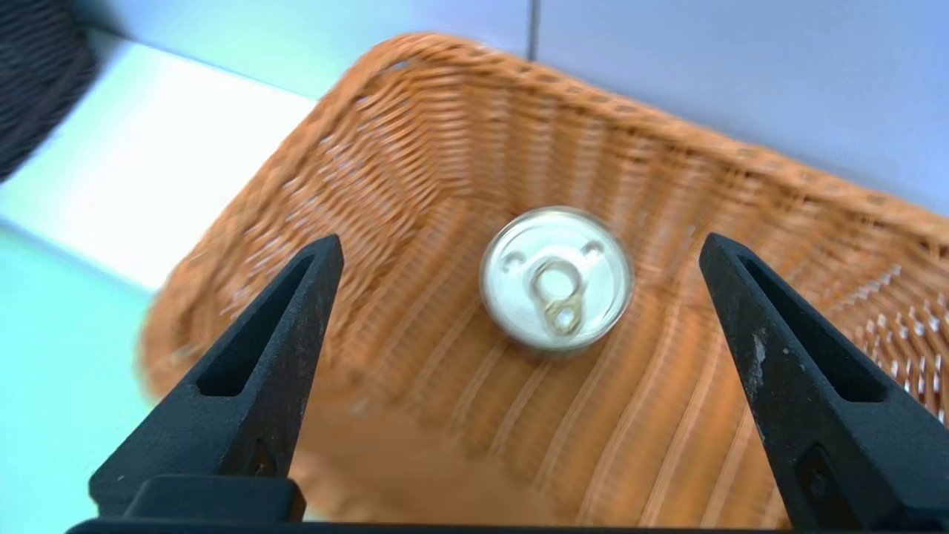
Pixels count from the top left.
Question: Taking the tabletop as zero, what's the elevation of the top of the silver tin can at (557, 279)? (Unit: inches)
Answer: 1.8

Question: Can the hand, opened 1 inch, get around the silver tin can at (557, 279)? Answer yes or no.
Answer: no

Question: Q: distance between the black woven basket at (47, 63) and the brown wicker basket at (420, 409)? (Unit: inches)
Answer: 13.2

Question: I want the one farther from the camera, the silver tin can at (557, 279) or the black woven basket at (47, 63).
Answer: black woven basket

